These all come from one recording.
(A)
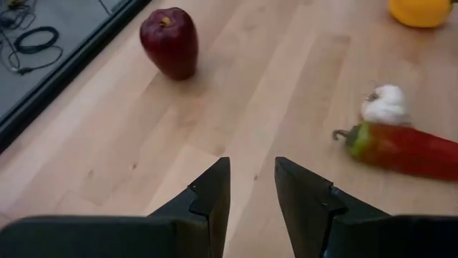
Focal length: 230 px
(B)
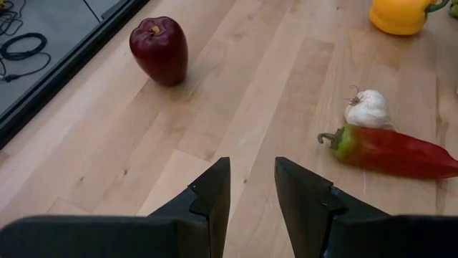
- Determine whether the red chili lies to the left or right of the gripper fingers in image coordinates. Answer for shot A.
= right
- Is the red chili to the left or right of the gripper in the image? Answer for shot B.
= right
